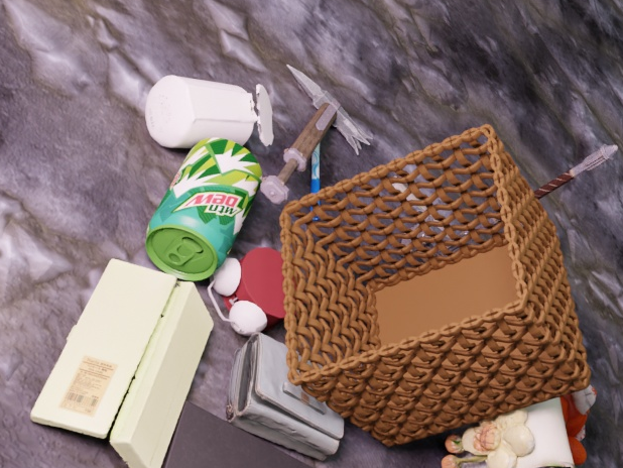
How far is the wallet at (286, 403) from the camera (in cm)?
96.9
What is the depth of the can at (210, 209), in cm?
96.4
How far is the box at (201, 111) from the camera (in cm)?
103.9
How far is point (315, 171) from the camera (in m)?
1.169
